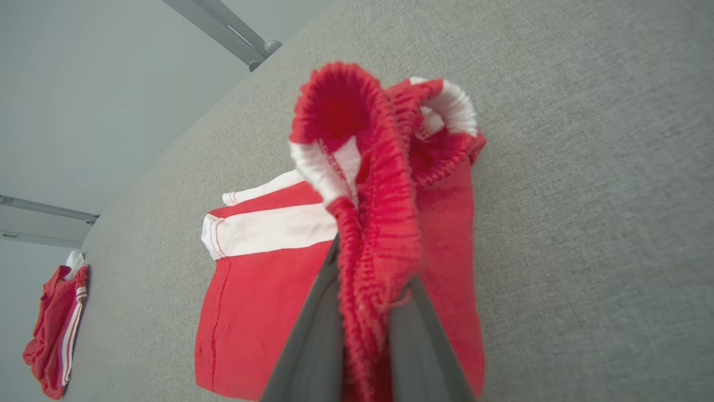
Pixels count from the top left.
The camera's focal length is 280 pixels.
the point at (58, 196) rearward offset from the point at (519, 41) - 670 millimeters.
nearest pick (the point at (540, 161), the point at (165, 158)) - The point at (540, 161).
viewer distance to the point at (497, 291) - 140 millimeters.
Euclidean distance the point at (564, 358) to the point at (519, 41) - 177 millimeters.
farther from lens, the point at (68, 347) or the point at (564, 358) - The point at (68, 347).
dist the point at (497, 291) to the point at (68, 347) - 659 millimeters.
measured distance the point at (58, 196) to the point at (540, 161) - 1262 millimeters.
